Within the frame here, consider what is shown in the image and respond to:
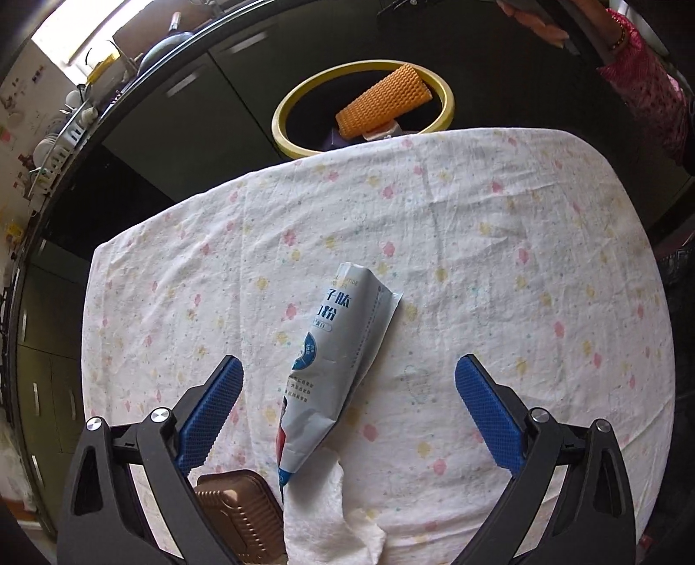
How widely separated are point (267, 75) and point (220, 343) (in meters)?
0.64

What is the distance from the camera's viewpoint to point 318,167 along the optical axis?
0.19 metres

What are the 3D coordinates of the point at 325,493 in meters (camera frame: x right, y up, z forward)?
(-0.011, -0.115, 0.116)

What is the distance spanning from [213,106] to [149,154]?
0.802ft

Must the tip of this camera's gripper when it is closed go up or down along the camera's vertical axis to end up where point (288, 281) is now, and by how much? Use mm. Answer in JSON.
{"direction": "up", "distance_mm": 38}

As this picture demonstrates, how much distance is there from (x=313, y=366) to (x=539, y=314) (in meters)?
0.12

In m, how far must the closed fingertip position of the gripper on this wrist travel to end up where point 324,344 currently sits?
0.01

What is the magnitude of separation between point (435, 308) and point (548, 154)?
162 millimetres

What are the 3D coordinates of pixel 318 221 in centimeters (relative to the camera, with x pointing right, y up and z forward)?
(-1.8, 4.3, 17.2)

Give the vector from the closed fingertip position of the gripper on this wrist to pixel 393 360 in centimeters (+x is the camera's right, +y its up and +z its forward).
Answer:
(2.6, -0.4, 0.5)

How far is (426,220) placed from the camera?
154mm

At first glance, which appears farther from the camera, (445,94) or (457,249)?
(445,94)

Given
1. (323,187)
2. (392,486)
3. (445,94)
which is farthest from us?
(445,94)

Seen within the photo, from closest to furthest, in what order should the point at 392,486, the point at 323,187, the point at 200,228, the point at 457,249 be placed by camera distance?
the point at 392,486 < the point at 457,249 < the point at 323,187 < the point at 200,228

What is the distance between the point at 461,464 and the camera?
108 mm

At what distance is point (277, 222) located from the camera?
180 millimetres

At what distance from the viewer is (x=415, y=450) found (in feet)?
0.39

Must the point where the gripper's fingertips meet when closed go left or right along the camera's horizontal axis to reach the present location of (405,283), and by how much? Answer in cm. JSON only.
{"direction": "right", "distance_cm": 3.4}

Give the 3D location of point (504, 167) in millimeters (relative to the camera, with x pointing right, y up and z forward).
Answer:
(113, 84, 151)

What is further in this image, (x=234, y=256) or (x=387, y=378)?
(x=234, y=256)

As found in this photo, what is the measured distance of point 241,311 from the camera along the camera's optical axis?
0.17 metres

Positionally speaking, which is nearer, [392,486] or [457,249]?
[392,486]

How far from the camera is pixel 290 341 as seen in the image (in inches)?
6.03

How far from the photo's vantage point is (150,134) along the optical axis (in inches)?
19.43

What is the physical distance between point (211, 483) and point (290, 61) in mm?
744

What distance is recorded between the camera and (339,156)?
186 millimetres

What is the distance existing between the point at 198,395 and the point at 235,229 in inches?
5.53
